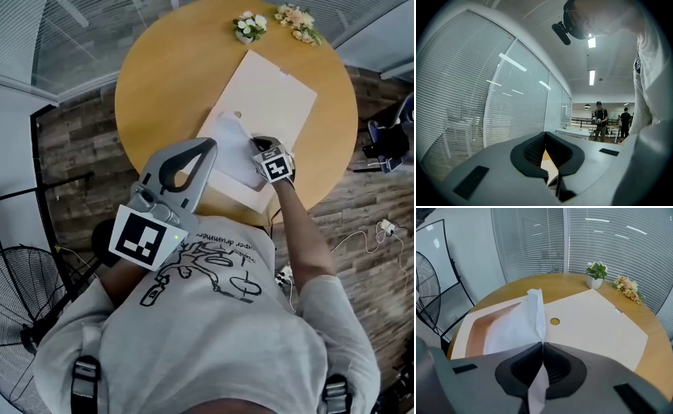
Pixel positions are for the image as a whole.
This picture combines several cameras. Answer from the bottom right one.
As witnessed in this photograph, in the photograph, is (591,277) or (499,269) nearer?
(591,277)

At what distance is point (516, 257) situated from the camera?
0.893m

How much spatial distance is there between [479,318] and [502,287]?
31.8 centimetres

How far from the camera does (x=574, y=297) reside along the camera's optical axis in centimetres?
29.7

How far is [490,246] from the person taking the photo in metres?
0.826

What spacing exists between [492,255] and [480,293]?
2.279ft

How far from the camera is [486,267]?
0.946 m

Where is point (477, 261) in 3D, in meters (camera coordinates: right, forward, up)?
(-1.068, 0.786, 0.760)

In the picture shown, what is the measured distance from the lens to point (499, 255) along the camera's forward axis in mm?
1010

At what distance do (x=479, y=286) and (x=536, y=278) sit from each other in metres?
1.131

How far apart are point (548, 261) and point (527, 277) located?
0.396m

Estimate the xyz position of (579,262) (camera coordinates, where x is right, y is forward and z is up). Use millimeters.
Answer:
(344, 597, 457)

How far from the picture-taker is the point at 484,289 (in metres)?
1.055

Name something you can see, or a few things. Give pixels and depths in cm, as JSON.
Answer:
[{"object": "small round clasp disc", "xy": [554, 321], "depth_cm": 22.0}]

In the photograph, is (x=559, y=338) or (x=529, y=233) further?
(x=529, y=233)

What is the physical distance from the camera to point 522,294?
34.1 cm

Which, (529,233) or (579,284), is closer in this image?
(579,284)

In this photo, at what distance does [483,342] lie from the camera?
16.8cm
